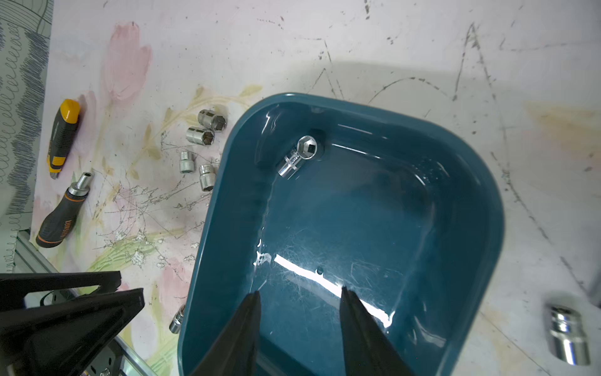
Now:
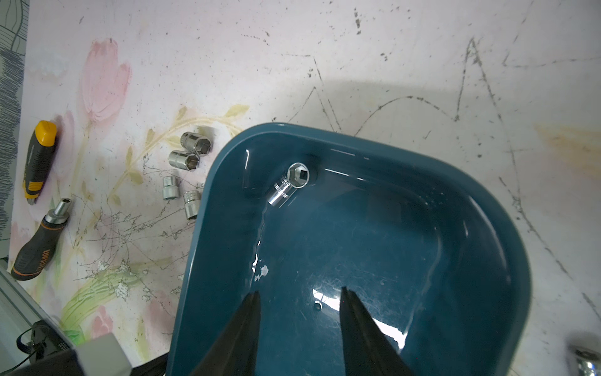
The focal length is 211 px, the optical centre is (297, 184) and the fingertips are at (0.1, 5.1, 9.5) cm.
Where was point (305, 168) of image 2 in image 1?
[313, 142]
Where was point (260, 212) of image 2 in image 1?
[269, 184]
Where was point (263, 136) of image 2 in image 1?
[278, 106]
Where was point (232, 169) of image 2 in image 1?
[247, 138]
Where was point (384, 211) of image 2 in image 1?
[384, 183]
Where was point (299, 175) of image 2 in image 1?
[307, 149]
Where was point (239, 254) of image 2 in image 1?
[249, 223]
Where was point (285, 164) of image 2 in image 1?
[295, 138]
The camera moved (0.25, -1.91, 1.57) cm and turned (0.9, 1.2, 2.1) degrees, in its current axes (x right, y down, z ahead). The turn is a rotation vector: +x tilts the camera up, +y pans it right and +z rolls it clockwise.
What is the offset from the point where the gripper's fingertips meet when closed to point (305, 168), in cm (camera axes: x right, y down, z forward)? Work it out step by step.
Same point in image 1: (313, 142)
Lens distortion: small, but non-square pixels can throw off triangulation
Depth by eye ≈ 15.6 cm
Right of the camera ≈ 0.6 cm
Down from the camera ≈ -1.0 cm
Offset = (right, down, depth) - fingertips = (0.6, -1.0, 15.6) - (0.1, 5.1, 9.5) = (0.5, -6.1, 6.1) cm
Would closing now pinch that exact spot? no
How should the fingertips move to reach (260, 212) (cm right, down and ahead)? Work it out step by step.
Same point in image 1: (269, 184)
Lens distortion: small, but non-square pixels can throw off triangulation
Depth by eye ≈ 19.0 cm
Right of the camera = (x - centre x) * depth / focal length = (260 - 297) * 19.0 / 211 = -3.3 cm
Down from the camera = (y - centre y) * depth / focal length = (212 - 184) * 19.0 / 211 = 2.5 cm
Offset = (right, down, depth) - fingertips = (-3.3, 2.5, 19.0) - (0.1, 5.1, 9.5) = (-3.4, -2.6, 9.5) cm
Would closing now pinch that exact spot? no
